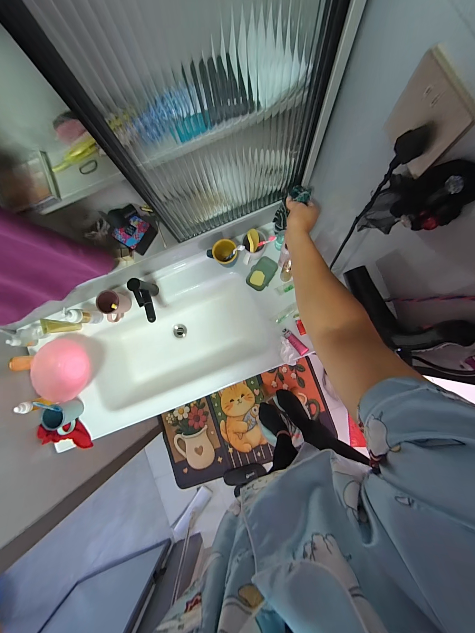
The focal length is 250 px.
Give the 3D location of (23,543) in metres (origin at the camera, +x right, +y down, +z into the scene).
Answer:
(-0.615, 0.651, 0.707)

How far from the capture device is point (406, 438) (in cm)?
19.4

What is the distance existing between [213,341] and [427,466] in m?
0.97

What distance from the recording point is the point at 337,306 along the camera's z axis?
15.18 inches

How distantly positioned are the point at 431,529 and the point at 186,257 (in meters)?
0.95

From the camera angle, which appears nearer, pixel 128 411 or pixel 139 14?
pixel 139 14

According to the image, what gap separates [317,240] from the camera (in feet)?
2.76

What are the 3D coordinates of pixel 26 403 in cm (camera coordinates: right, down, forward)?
(-70.8, 29.3, 82.6)

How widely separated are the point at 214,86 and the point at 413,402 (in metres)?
0.45

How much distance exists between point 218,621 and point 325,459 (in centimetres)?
17.0

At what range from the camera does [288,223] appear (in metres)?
0.52

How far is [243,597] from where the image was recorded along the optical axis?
0.20 meters

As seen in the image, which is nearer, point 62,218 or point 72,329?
point 62,218

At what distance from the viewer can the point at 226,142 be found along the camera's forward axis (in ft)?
1.46

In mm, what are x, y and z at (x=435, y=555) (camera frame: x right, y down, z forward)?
(109, 131, 135)

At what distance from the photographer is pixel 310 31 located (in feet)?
1.03

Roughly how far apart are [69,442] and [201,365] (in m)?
0.59

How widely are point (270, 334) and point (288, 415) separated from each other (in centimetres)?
65.8

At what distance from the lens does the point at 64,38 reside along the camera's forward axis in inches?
10.08

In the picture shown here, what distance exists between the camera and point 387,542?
15.9 centimetres

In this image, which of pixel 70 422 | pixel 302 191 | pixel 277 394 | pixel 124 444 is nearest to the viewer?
pixel 302 191

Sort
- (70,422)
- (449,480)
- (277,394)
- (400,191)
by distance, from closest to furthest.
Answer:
(449,480)
(400,191)
(70,422)
(277,394)

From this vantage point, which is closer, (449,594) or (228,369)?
(449,594)
